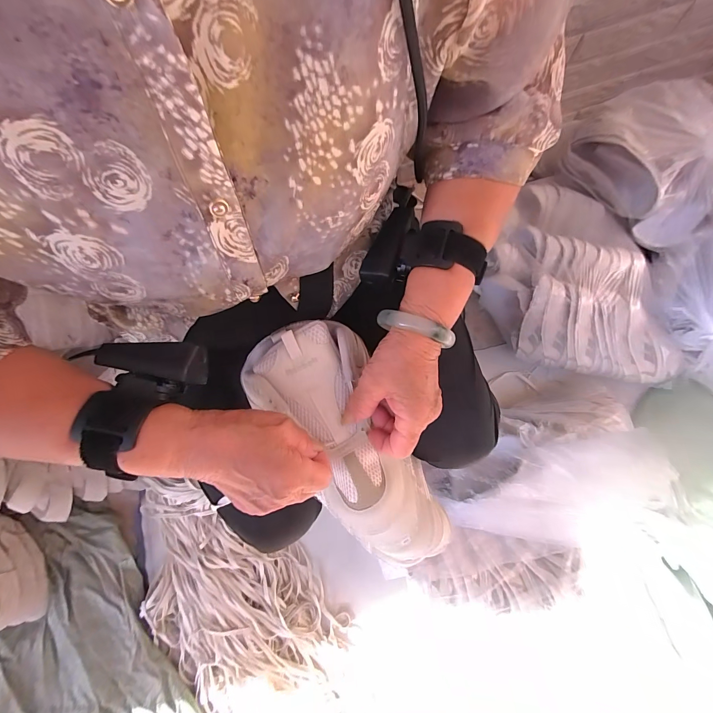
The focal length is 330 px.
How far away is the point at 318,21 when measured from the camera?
0.14 meters

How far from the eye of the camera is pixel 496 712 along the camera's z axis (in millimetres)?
679

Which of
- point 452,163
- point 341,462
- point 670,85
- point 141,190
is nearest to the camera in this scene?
point 141,190

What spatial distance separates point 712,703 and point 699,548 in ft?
1.02

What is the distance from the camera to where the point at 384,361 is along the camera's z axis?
258 millimetres

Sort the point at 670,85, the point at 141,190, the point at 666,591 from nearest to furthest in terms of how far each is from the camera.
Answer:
the point at 141,190, the point at 670,85, the point at 666,591

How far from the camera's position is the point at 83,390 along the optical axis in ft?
0.69

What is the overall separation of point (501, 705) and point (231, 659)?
563mm

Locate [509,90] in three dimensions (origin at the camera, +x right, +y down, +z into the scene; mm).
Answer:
(96, -167, 206)

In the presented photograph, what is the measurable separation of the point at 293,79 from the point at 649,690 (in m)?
1.14

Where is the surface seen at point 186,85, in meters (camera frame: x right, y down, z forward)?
(-0.069, -0.110, 0.134)

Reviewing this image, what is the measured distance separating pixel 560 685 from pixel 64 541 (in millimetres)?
1108

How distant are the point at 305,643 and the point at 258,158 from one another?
849mm

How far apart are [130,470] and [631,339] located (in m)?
0.82

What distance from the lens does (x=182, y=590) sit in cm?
65.7

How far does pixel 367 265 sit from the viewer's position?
290 mm

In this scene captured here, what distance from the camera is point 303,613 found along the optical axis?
674 millimetres

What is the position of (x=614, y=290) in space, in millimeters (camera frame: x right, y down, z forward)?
(500, -126, 637)

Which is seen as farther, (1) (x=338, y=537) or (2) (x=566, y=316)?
(1) (x=338, y=537)

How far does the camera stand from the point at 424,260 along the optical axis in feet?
0.84

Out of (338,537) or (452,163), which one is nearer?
(452,163)

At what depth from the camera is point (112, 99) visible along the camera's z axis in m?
0.14

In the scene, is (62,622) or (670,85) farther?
(62,622)
